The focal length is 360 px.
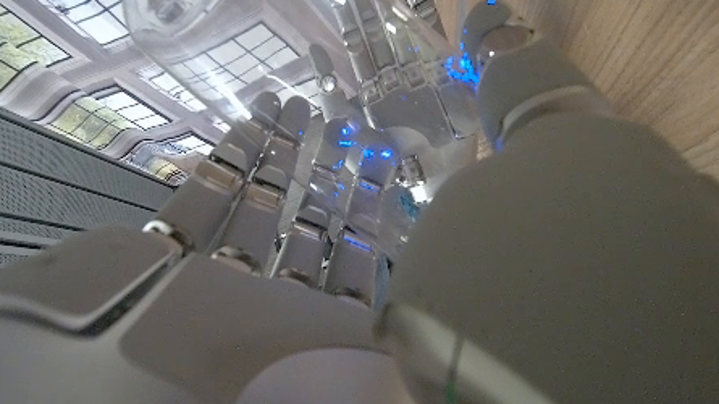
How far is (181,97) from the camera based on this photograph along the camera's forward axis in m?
0.806

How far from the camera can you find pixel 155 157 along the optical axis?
1.032 metres

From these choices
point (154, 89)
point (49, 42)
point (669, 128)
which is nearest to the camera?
point (669, 128)

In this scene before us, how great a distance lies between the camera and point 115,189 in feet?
5.965

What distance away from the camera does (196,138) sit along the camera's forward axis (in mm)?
981

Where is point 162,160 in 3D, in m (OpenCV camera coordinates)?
(-0.617, -0.119, 1.061)

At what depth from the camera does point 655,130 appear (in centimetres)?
23.5

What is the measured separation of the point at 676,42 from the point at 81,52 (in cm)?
82.2

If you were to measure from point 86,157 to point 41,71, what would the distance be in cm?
128.9

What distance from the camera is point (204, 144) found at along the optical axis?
102.3cm

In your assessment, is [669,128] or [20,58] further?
[20,58]

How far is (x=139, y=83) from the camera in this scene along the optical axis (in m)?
0.728

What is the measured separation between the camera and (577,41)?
0.904 feet

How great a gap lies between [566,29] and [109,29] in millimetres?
696

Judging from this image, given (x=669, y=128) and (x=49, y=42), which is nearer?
(x=669, y=128)

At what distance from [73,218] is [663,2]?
1954mm

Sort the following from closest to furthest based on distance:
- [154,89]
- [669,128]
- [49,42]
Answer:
[669,128], [49,42], [154,89]

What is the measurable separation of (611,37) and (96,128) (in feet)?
3.314

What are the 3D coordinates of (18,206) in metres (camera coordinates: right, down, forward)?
(-1.338, 0.015, 1.281)

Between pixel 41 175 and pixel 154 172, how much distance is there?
0.754m

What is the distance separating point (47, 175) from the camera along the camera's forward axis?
1.440 meters

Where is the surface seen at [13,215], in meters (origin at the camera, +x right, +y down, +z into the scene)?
(-1.325, 0.049, 1.250)

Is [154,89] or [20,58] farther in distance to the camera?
[154,89]
